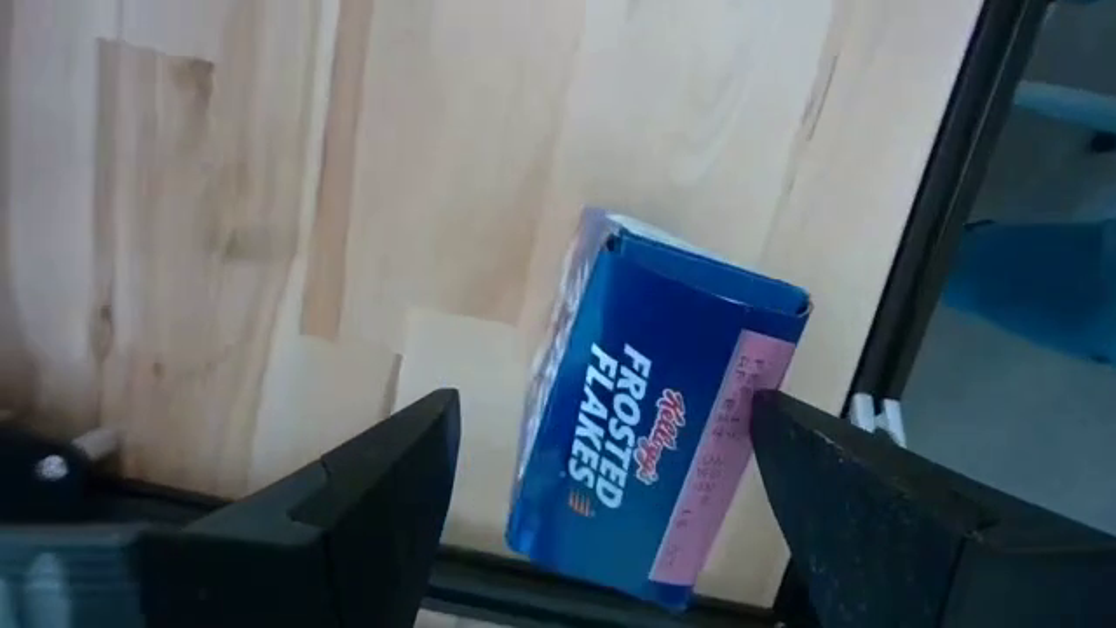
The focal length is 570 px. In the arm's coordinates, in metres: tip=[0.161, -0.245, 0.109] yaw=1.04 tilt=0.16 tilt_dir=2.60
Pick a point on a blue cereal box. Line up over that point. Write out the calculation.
Blue cereal box: at (654, 435)
Going straight down, the gripper lands at: (612, 412)
Offset right in the image ≈ 0.008 m
Offset up in the image ≈ -0.004 m
Image right, in the arm's axes = (cos(yaw), sin(yaw)) = (cos(1.04), sin(1.04)) = (0.506, 0.862)
Image up, in the arm's axes = (-sin(yaw), cos(yaw)) = (-0.862, 0.506)
Move = offset right × image right + offset up × image up = 0.008 × (0.506, 0.862) + (-0.004) × (-0.862, 0.506) = (0.007, 0.005) m
Target = tip + move = (0.161, -0.245) + (0.007, 0.005) = (0.168, -0.240) m
Length of the move = √(0.007² + 0.005²) = 0.009 m
Lined up before the move (within 0.02 m)? 0.009 < 0.02, so yes
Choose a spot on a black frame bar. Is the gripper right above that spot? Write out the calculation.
Black frame bar: at (932, 227)
Going straight down, the gripper lands at: (612, 412)
Offset right in the image ≈ 0.136 m
Offset up in the image ≈ 0.033 m
Image right, in the arm's axes = (cos(yaw), sin(yaw)) = (cos(1.04), sin(1.04)) = (0.506, 0.862)
Image up, in the arm's axes = (-sin(yaw), cos(yaw)) = (-0.862, 0.506)
Move = offset right × image right + offset up × image up = 0.136 × (0.506, 0.862) + 0.033 × (-0.862, 0.506) = (0.040, 0.134) m
Target = tip + move = (0.161, -0.245) + (0.040, 0.134) = (0.201, -0.111) m
Length of the move = √(0.040² + 0.134²) = 0.140 m
Lined up (within 0.02 m)? 0.140 ≥ 0.02, so no
